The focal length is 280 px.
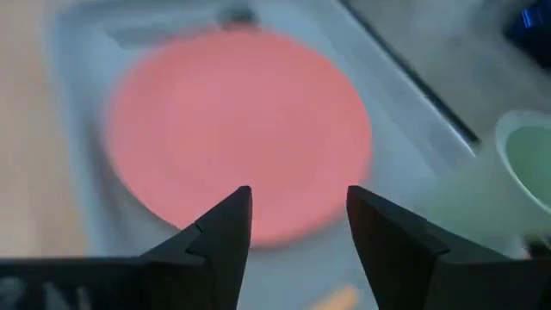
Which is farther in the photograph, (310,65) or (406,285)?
(310,65)

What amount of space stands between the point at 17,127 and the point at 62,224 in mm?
105

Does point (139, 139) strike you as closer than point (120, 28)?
Yes

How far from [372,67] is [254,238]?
279 mm

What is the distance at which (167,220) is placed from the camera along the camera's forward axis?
8.16 inches

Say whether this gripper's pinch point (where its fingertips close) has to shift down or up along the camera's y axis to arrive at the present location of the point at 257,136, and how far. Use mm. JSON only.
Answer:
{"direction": "up", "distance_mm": 37}

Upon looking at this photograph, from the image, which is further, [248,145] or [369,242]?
[248,145]

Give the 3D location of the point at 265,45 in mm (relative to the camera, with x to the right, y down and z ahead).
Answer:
(-11, -133, 336)

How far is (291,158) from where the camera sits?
0.267m

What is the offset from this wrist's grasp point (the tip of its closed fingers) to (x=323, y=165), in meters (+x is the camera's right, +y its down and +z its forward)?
(0.036, -0.009, 0.158)

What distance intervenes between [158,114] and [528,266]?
26.1cm

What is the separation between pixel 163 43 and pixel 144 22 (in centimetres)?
4.3

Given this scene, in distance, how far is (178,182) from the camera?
22.5 cm

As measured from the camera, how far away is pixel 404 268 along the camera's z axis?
0.069 m

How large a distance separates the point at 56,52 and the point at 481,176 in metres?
0.414

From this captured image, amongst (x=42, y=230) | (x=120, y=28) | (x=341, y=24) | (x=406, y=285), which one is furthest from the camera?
(x=341, y=24)

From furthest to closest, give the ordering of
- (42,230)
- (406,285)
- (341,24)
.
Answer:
1. (341,24)
2. (42,230)
3. (406,285)

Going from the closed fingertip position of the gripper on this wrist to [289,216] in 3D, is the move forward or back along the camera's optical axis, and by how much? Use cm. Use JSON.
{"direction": "forward", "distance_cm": 11.9}

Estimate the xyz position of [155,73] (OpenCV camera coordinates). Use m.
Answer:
(-0.116, -0.080, 0.271)

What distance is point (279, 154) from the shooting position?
0.873 feet

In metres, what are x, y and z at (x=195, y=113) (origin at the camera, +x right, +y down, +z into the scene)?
(-0.075, -0.040, 0.267)

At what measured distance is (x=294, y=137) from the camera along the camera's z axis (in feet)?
0.920

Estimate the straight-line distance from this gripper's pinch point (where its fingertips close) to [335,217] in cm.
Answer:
13.4

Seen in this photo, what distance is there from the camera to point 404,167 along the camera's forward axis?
0.964 ft

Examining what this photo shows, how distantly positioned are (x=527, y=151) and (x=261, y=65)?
25.9cm

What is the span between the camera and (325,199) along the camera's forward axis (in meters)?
0.244

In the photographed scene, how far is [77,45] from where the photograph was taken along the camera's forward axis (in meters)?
0.293
